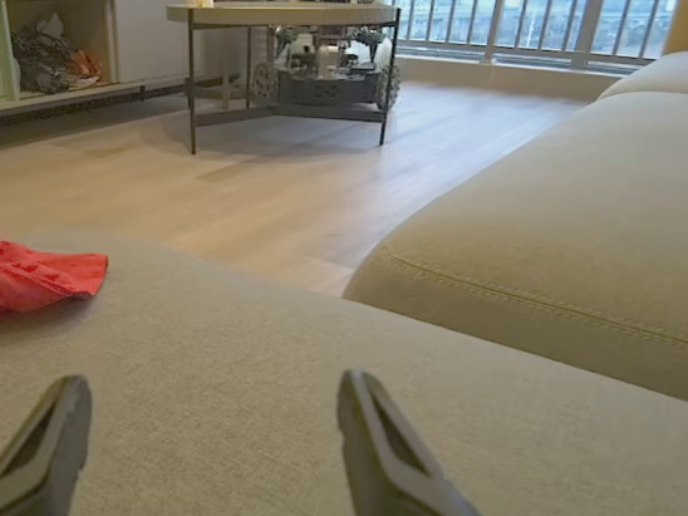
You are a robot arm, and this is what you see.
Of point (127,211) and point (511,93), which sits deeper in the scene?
Point (511,93).

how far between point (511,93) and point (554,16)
1.4 feet.

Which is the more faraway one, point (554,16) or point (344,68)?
Point (554,16).

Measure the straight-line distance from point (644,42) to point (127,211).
9.8 feet.

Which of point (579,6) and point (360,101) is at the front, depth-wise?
Point (360,101).

